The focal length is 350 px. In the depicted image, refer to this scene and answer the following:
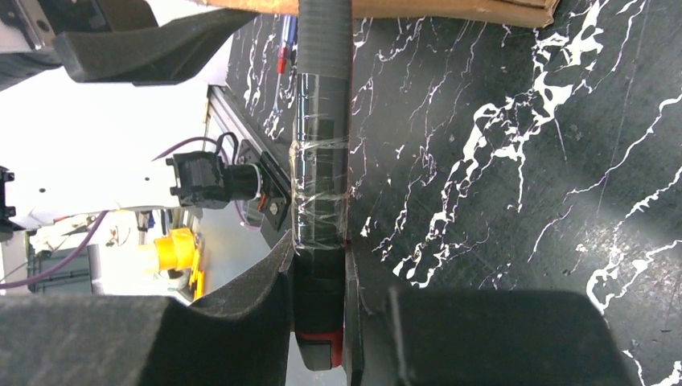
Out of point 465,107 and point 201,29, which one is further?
point 465,107

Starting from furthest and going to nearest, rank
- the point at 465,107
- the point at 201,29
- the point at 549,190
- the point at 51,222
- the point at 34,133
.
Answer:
1. the point at 34,133
2. the point at 51,222
3. the point at 465,107
4. the point at 549,190
5. the point at 201,29

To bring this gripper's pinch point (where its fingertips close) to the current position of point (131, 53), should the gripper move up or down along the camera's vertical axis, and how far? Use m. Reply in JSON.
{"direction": "up", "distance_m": 0.096}

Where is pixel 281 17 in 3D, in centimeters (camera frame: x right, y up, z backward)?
(-9.2, 27.6, -53.4)

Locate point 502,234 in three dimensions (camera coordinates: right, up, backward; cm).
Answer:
(13.1, -3.1, -28.3)

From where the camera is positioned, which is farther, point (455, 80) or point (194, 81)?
point (194, 81)

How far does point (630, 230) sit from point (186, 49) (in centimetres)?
29.8

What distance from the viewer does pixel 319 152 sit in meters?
0.099

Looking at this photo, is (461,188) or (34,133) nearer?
(461,188)

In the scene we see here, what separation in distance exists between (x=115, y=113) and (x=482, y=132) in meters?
0.739

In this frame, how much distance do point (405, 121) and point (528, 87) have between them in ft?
0.398

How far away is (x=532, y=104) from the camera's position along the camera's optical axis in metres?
0.259

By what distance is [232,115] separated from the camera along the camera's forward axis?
28.13 inches

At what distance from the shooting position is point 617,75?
0.218m

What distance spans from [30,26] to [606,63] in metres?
0.332

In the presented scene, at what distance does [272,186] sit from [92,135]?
0.441 meters

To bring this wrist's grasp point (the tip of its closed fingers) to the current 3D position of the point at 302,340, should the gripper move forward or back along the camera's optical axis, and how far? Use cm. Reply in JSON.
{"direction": "back", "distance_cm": 3.5}

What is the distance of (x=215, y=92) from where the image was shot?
786mm

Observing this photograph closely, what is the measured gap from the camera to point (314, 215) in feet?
0.346

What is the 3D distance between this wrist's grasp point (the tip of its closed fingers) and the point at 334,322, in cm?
4.4

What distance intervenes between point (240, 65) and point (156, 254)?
56.5 cm

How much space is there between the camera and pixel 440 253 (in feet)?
1.084

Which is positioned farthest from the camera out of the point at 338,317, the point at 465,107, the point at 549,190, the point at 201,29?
the point at 465,107

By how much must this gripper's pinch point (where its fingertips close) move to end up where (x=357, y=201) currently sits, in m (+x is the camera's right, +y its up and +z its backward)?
(0.027, 0.012, -0.272)

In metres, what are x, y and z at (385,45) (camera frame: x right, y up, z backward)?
(0.047, 0.161, -0.370)

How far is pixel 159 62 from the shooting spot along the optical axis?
0.204m

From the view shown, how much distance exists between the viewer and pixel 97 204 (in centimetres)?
46.5
